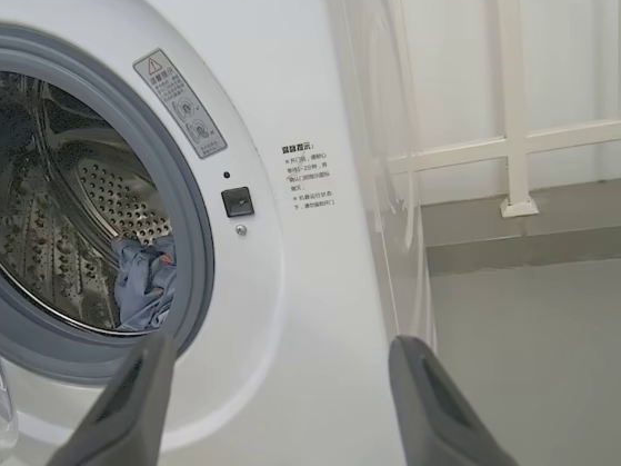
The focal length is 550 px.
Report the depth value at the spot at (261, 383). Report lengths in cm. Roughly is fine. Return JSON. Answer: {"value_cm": 44}
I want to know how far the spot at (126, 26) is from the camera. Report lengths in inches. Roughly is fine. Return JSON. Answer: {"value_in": 14}
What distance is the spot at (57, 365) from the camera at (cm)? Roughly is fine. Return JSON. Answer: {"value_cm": 51}
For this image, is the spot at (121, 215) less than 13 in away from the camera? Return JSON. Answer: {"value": false}
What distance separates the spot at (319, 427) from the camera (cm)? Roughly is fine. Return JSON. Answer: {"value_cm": 45}
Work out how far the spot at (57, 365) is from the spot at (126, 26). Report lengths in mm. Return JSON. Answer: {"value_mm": 336}
